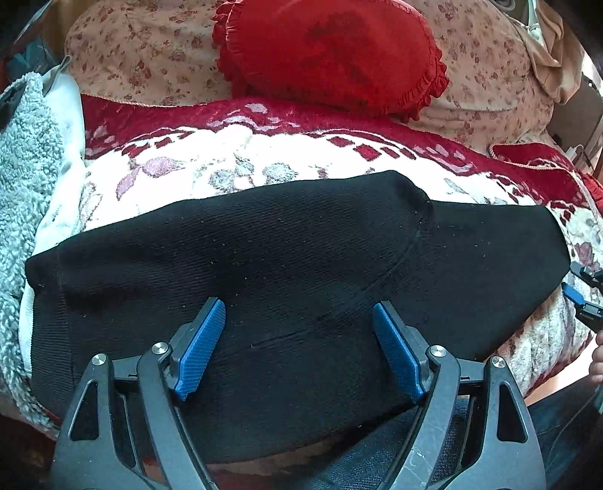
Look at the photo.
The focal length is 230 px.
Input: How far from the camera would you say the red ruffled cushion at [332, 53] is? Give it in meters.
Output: 0.258 m
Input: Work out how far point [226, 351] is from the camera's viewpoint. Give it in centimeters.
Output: 10.0 cm
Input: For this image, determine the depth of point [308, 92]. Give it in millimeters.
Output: 305 mm
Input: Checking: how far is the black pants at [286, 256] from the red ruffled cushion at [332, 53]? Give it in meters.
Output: 0.333 m
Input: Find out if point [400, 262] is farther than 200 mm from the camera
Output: No
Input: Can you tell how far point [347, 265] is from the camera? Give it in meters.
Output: 0.123 m
